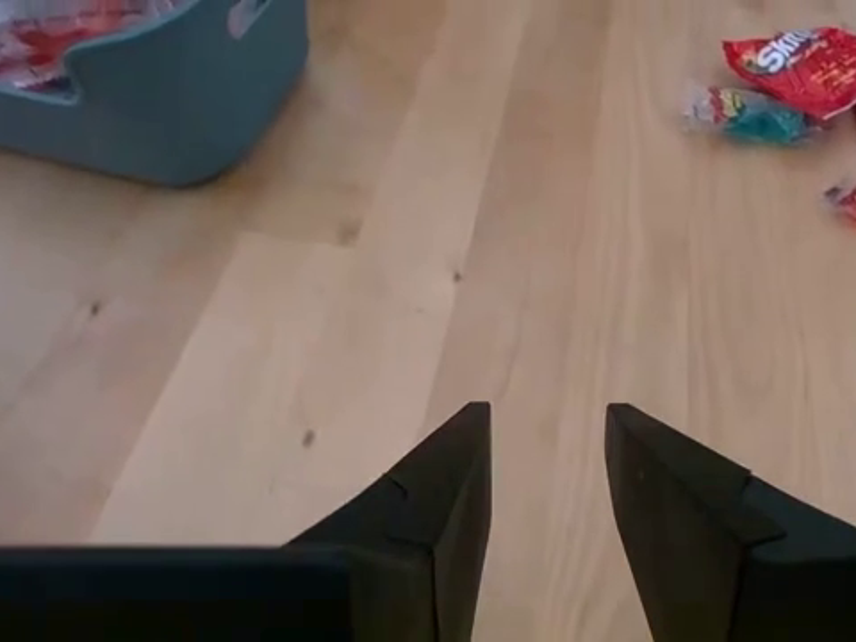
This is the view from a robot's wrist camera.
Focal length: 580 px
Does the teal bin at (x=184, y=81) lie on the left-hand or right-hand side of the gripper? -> left
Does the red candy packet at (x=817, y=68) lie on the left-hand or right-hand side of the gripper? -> right
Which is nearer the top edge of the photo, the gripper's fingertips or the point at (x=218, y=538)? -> the gripper's fingertips
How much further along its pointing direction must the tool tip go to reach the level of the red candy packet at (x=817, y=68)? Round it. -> 9 inches
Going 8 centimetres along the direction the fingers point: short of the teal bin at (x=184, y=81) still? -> yes
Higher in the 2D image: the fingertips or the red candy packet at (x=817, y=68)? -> the red candy packet at (x=817, y=68)
